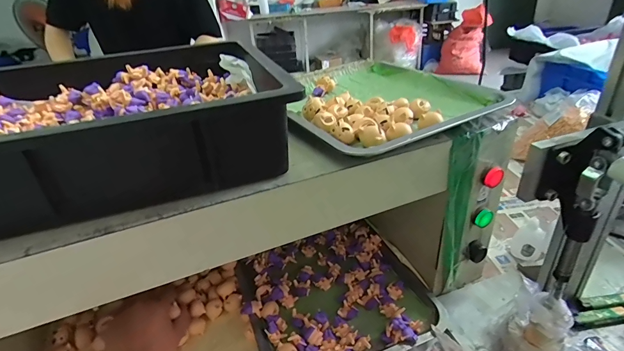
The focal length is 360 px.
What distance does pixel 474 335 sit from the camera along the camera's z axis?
49.6 cm

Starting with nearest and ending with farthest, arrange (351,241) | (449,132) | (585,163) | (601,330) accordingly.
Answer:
(585,163) < (449,132) < (601,330) < (351,241)

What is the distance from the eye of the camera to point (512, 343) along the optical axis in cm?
44.6

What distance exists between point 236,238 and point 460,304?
0.352 m

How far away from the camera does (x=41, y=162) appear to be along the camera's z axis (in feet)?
0.937

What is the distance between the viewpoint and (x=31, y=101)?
47.7 cm

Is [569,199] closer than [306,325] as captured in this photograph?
Yes

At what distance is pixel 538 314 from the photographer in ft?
1.299

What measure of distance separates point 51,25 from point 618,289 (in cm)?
144.1

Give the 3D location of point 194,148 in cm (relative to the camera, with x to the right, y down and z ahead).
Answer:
(-10.2, -2.3, 30.9)

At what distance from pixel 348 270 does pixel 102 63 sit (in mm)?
482

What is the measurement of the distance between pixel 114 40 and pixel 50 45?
0.660 feet

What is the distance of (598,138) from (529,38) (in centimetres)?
148.5

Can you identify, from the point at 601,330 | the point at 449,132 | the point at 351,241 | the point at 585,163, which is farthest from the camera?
the point at 351,241

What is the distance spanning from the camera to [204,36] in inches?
41.94

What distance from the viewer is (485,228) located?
50.6 centimetres

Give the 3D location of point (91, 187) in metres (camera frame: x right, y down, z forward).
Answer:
(-0.191, 0.010, 0.310)

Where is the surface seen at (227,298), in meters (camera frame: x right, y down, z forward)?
(-0.131, 0.189, 0.553)

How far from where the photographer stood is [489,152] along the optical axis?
0.449 m

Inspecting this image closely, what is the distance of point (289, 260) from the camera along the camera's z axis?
2.059ft

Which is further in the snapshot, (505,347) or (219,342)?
(219,342)

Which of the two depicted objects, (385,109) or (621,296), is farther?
(621,296)

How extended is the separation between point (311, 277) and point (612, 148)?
1.407 feet
